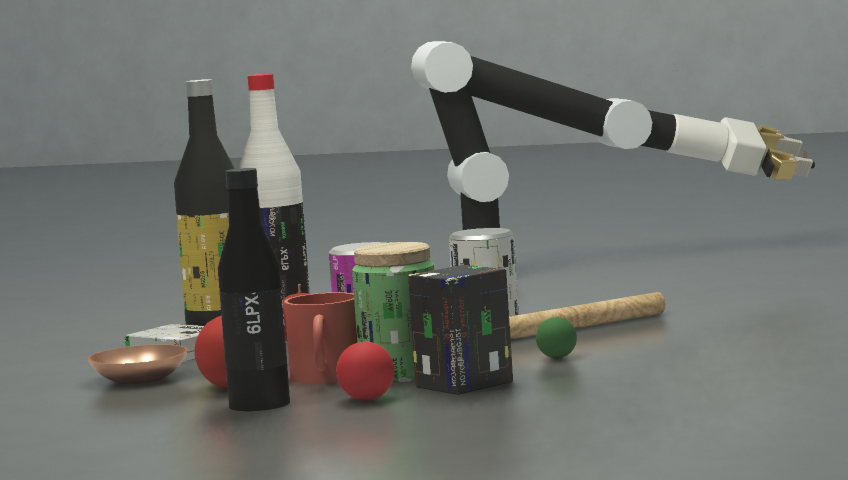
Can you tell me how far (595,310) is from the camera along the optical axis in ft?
7.710

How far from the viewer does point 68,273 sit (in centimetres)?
309.5

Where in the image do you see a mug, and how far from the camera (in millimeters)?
(318, 334), 2097 millimeters

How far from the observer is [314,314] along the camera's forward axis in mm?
2130

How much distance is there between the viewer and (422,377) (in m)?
2.073

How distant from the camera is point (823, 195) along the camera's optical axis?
3.418m

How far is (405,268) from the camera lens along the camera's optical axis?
210.1 cm

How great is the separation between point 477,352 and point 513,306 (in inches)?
13.16

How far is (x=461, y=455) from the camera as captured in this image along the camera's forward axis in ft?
5.852

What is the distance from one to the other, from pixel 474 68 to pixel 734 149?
1.224 ft

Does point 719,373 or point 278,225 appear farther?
point 278,225

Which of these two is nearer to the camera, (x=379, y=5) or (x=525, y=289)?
(x=525, y=289)

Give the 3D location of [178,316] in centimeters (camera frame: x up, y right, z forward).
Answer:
(-9.6, -30.7, 262.8)

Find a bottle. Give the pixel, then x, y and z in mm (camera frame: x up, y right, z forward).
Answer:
(251, 303), at (-61, -165, 2010)

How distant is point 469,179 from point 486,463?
991 millimetres

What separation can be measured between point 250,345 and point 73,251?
1395 mm

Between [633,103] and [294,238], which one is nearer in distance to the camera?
[294,238]

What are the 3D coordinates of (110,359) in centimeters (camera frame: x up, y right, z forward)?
(-12.8, -33.7, 225.4)

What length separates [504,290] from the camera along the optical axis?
81.28 inches
